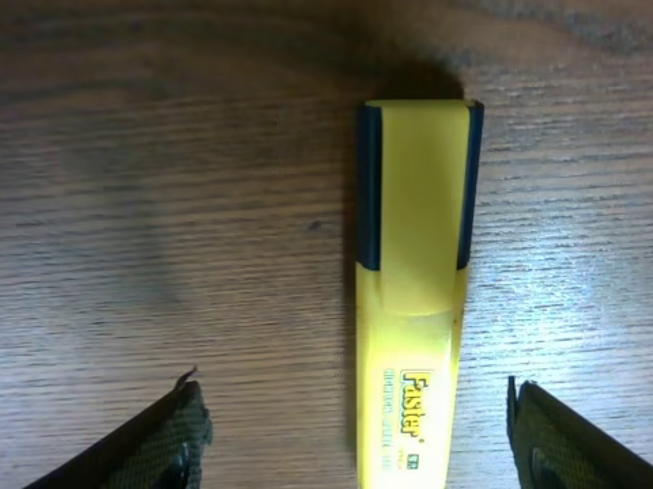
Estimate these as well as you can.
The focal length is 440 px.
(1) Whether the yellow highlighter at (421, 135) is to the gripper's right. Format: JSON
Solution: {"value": true}
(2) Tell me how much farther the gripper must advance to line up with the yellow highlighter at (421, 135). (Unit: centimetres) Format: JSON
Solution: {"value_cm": 0.9}
